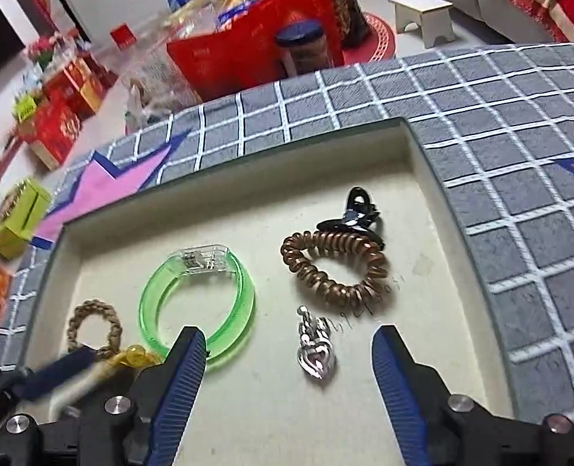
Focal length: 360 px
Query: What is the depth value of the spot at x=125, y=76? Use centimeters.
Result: 69.0 centimeters, roughly.
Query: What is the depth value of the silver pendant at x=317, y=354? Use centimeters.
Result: 16.9 centimeters, roughly.
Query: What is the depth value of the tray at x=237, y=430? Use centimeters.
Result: 16.1 centimeters, roughly.
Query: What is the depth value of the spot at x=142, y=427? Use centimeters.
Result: 6.9 centimeters, roughly.
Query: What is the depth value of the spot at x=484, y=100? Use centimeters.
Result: 25.8 centimeters, roughly.
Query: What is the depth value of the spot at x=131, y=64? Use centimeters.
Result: 74.5 centimeters, roughly.
